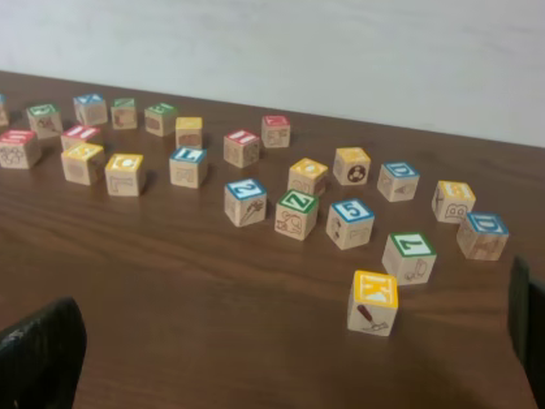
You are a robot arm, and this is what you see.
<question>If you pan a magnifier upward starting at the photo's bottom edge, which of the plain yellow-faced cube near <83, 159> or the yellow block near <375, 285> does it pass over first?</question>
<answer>The yellow block</answer>
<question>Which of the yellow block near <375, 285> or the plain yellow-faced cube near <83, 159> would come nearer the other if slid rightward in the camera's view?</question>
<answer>The plain yellow-faced cube</answer>
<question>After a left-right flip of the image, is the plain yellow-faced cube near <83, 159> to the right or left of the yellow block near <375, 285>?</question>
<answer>Right</answer>
